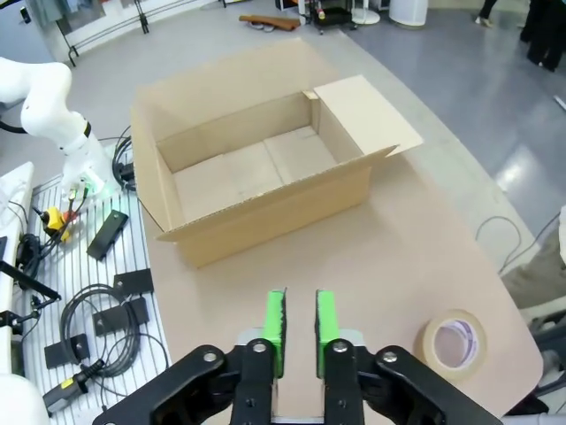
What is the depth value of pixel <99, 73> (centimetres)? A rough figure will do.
Around 275 centimetres
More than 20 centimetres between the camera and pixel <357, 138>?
Yes
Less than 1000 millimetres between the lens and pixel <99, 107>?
No
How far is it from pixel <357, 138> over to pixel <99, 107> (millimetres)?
Around 2674 millimetres
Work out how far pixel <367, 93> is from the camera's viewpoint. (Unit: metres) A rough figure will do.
Around 0.61 metres
